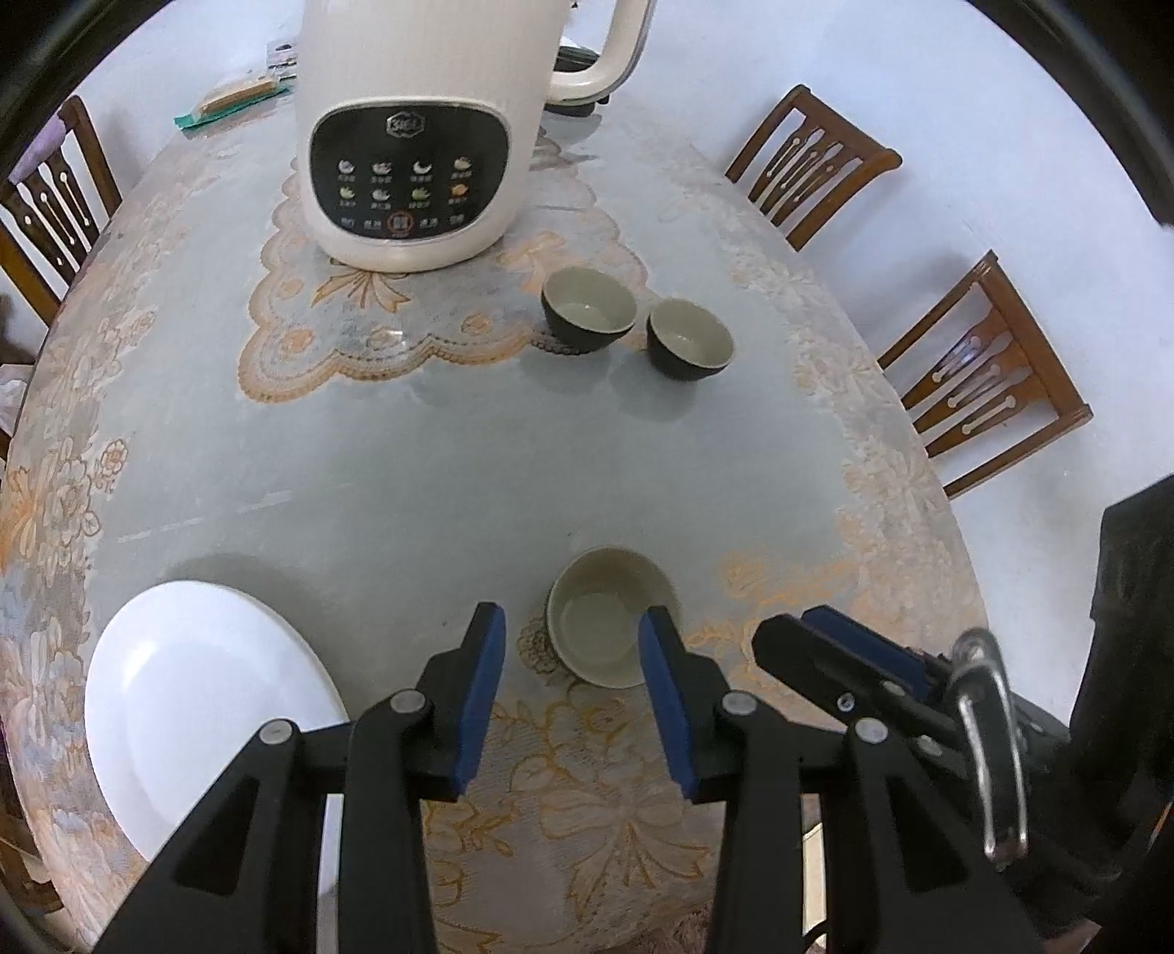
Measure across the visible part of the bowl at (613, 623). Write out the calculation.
Physical span ≈ 6.3 cm
Edges: (575, 675), (638, 553)
Apparent span = √((638 - 575)² + (675 - 553)²) = 137 px
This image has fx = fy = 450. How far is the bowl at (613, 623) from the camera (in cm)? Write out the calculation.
Distance = focal length × physical span / apparent span = 450 × 6.3 / 137 = 20.7 cm
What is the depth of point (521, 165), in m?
0.227
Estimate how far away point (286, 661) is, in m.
0.141
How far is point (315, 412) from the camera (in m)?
0.212
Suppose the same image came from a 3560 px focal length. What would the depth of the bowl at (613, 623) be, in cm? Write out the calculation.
Distance = focal length × physical span / apparent span = 3560 × 6.3 / 137 = 163.7 cm
